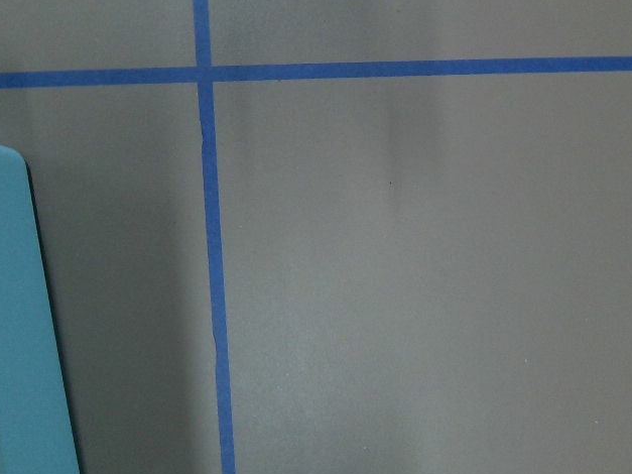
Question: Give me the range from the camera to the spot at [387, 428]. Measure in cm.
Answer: Approximately 35.6 centimeters.

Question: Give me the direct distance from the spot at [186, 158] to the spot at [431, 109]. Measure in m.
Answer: Approximately 0.175 meters.

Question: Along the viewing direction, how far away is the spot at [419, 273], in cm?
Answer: Approximately 34.3 centimeters.

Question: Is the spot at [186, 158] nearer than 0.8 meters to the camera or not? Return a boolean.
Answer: True

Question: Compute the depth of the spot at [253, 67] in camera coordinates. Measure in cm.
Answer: Approximately 31.8 centimeters.

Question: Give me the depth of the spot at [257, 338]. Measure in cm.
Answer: Approximately 34.1 centimeters.

